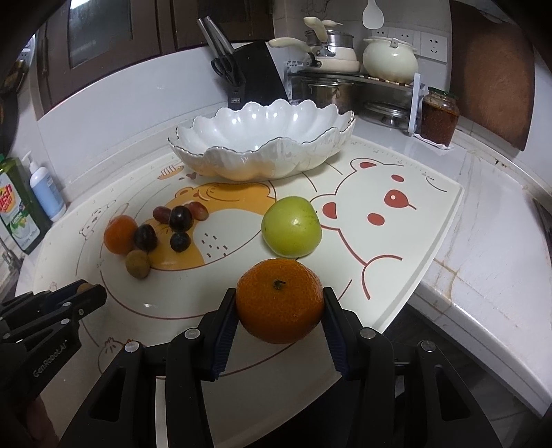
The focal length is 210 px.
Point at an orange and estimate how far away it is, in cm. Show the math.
Pixel: (278, 296)
Edges: (236, 301), (323, 301)
Apparent size = 323 − 236 = 87 px
True size ≈ 4.2 cm
Distance from the camera = focal length × true size ÷ apparent size = 210 × 4.2 ÷ 87 = 10.1 cm
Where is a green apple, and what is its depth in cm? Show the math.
Pixel: (290, 226)
Edges: (278, 200), (302, 256)
Apparent size = √((302 − 278)² + (256 − 200)²) = 61 px
True size ≈ 4.7 cm
Distance from the camera = focal length × true size ÷ apparent size = 210 × 4.7 ÷ 61 = 16.2 cm
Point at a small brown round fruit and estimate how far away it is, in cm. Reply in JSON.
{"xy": [137, 262], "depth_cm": 16.3}
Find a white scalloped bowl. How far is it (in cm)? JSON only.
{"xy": [278, 140], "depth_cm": 18.6}
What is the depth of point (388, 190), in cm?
24.4
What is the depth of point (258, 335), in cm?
9.6
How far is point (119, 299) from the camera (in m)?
0.16
